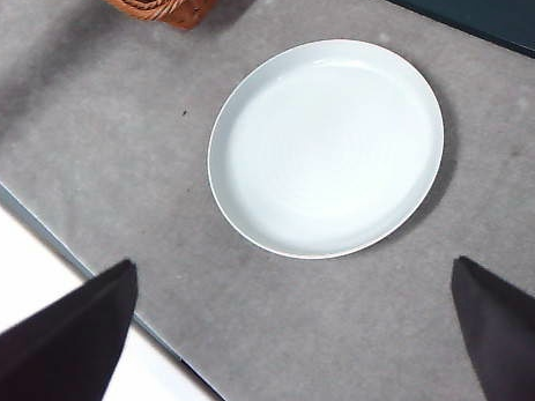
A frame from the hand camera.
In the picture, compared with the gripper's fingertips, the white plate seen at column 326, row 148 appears higher.
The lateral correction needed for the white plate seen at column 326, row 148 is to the right.
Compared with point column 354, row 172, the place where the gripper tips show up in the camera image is lower.
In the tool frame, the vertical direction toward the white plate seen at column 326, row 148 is down.
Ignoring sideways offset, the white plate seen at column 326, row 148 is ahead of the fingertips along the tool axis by 281 mm.
